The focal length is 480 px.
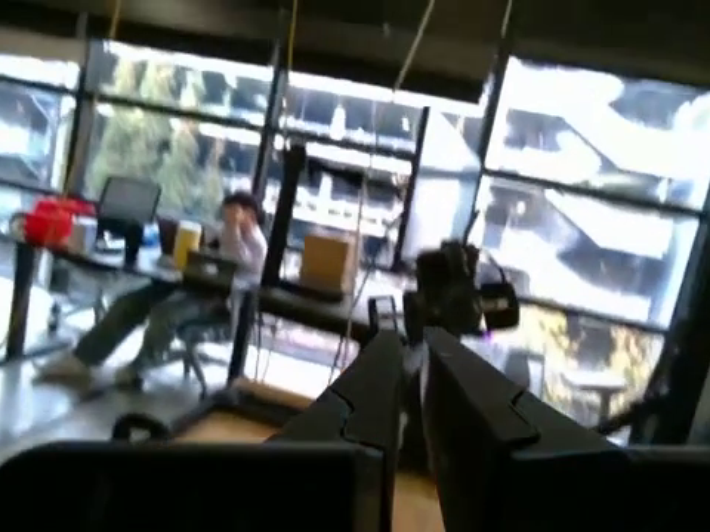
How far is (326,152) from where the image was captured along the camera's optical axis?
11.142ft

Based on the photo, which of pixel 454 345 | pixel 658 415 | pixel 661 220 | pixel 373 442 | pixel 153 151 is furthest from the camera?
pixel 153 151

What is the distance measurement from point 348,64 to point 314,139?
56.0cm

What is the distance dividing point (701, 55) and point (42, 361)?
175.74 inches

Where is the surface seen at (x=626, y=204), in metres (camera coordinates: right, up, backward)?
(1.742, 0.393, -3.013)

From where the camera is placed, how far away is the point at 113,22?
3.529 meters

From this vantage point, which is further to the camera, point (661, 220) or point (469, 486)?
point (661, 220)

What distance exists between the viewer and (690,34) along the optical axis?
2.766 m

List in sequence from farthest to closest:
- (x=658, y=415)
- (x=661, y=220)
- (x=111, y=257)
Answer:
1. (x=661, y=220)
2. (x=111, y=257)
3. (x=658, y=415)

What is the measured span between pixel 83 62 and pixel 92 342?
6.852 feet

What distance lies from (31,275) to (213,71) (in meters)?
1.817

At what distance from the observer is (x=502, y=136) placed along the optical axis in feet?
10.374

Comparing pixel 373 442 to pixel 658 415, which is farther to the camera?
pixel 658 415

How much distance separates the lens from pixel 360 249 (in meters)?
1.412

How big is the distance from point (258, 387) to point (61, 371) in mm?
2687

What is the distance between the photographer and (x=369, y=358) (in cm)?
8.9

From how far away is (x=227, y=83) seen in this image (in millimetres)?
3466

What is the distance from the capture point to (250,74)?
3.418 m

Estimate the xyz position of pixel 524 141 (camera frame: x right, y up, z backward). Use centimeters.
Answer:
(111.9, 82.4, -313.2)

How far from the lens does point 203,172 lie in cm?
352.6

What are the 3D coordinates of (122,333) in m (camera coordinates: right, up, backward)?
(-1.434, -0.416, -2.975)

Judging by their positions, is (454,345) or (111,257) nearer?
(454,345)

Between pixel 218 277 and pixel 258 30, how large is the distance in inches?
82.25
